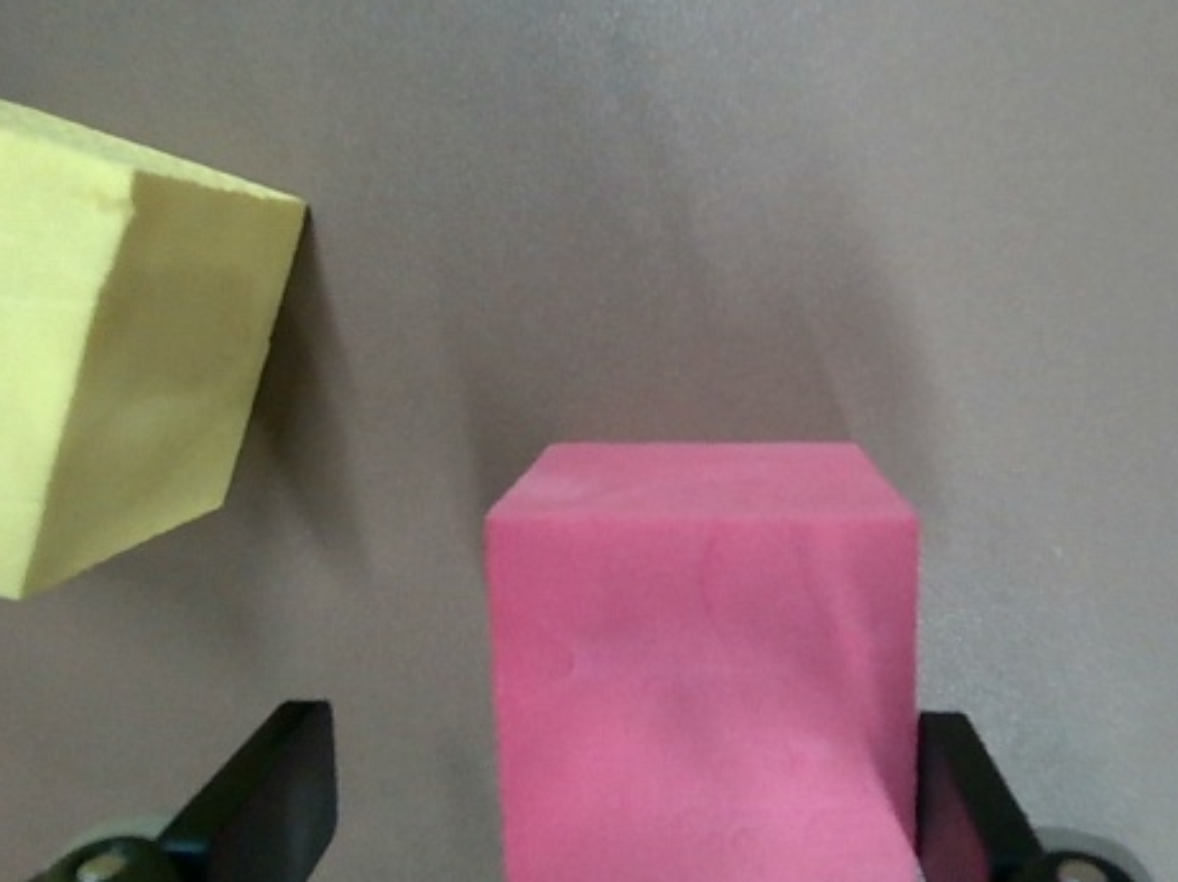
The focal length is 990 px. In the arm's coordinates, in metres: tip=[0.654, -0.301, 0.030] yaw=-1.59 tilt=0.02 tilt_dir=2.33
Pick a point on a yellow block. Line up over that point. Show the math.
Yellow block: pixel (57, 365)
Spot straight below the gripper: (626, 761)
Offset right in the image ≈ -0.075 m
Offset up in the image ≈ 0.070 m
Image right, in the arm's axes = (cos(yaw), sin(yaw)) = (cos(-1.59), sin(-1.59)) = (-0.019, -1.000)
Image up, in the arm's axes = (-sin(yaw), cos(yaw)) = (1.000, -0.019)
Move = offset right · image right + offset up · image up = -0.075 · (-0.019, -1.000) + 0.070 · (1.000, -0.019) = (0.071, 0.074) m
Goal = tip + move = (0.654, -0.301) + (0.071, 0.074) = (0.725, -0.227) m
Distance to move = √(0.071² + 0.074²) = 0.103 m
Lined up to begin with (within 0.02 m)? 0.103 ≥ 0.02, so no
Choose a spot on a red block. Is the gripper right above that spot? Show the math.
Red block: pixel (707, 679)
Spot straight below the gripper: (626, 761)
Offset right in the image ≈ 0.015 m
Offset up in the image ≈ 0.025 m
Image right, in the arm's axes = (cos(yaw), sin(yaw)) = (cos(-1.59), sin(-1.59)) = (-0.019, -1.000)
Image up, in the arm's axes = (-sin(yaw), cos(yaw)) = (1.000, -0.019)
Move = offset right · image right + offset up · image up = 0.015 · (-0.019, -1.000) + 0.025 · (1.000, -0.019) = (0.025, -0.015) m
Goal = tip + move = (0.654, -0.301) + (0.025, -0.015) = (0.679, -0.316) m
Distance to move = √(0.025² + (-0.015)²) = 0.029 m
Lined up (within 0.02 m)? 0.029 ≥ 0.02, so no
